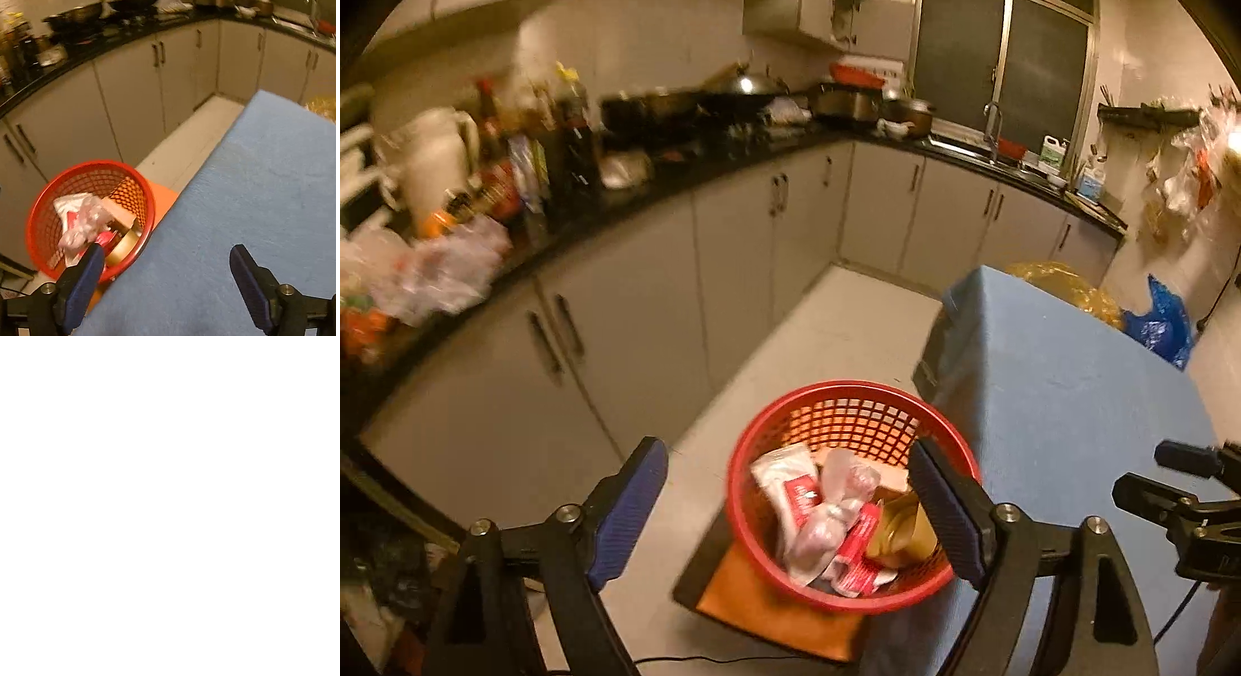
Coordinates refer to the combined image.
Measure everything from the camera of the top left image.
Query: I'd like to know the distance between the gold tin @ (122, 246) and the point at (206, 94).
Result: ~1611 mm
Query: Need to know if the point at (206, 94) is further from the camera than the point at (278, 47). Return a boolean.
Result: true
Query: Along the viewing direction, how far away is the gold tin @ (122, 246)?
Result: ~274 mm
Query: Estimate how far from the lens the point at (117, 266) is.
Result: ~220 mm
Query: Find the distance between the point at (278, 47) and the point at (217, 98).
Result: ~752 mm
Query: If I'm looking through this camera, how far away is the point at (6, 199)?
Result: ~601 mm
Query: So how far away from us is the point at (244, 225) in this picture?
Result: ~258 mm
